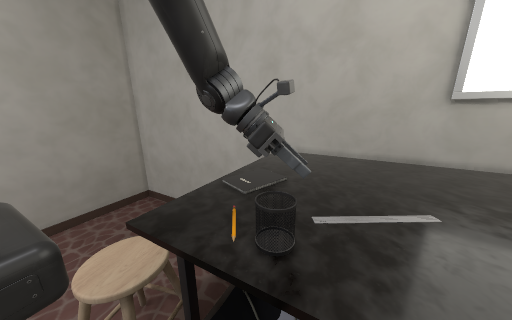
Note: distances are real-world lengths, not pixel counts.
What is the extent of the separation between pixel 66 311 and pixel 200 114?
4.571 feet

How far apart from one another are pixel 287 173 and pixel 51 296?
710mm

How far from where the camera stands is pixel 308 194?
613 millimetres

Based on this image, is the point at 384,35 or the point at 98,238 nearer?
the point at 384,35

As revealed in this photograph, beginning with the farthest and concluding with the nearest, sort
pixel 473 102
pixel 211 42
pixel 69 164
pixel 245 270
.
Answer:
pixel 69 164, pixel 473 102, pixel 245 270, pixel 211 42

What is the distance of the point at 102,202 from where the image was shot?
5.996 ft

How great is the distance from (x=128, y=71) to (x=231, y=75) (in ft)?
6.921

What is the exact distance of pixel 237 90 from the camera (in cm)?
35.5

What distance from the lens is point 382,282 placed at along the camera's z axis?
30.0 cm

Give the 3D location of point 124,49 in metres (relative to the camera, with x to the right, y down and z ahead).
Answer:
(-1.282, -1.077, 1.837)

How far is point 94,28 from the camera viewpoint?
162.2 cm

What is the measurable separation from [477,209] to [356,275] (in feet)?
1.599

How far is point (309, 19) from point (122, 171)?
6.916ft

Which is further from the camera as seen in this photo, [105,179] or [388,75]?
[105,179]

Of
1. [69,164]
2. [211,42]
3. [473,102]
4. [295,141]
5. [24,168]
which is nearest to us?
[211,42]

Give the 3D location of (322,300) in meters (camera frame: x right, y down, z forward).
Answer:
(0.096, 0.203, 0.272)

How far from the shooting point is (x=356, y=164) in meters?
0.946

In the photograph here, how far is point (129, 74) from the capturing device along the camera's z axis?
1.901 m

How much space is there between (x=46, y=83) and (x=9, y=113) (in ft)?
1.012

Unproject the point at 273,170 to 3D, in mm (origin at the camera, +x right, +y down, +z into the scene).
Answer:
(80, 48, 859)

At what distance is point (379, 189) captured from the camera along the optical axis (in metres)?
0.648

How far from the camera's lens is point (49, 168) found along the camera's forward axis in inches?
58.43

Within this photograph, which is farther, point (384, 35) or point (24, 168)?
point (24, 168)
